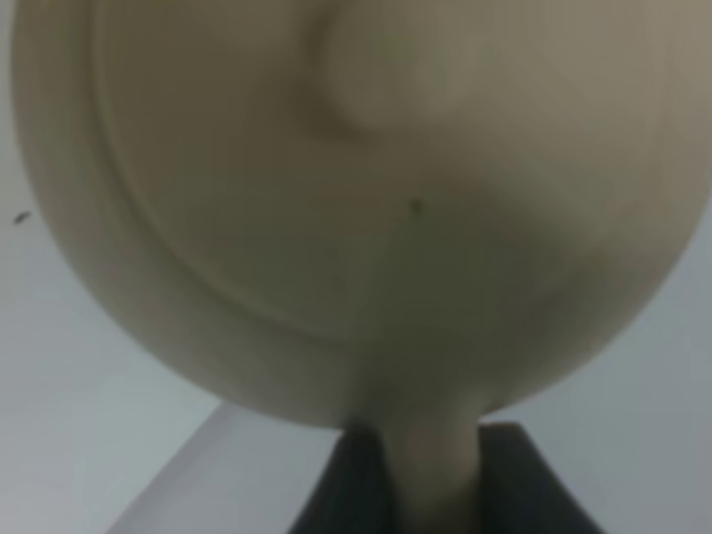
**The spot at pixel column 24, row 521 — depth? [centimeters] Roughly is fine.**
49 centimeters

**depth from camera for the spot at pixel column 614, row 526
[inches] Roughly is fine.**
21 inches

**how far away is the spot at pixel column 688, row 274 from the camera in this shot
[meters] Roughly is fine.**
0.51 meters

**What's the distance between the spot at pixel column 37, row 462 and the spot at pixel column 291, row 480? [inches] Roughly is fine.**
6 inches

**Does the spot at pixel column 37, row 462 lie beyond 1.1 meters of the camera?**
no

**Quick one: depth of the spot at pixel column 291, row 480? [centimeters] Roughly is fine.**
56 centimeters

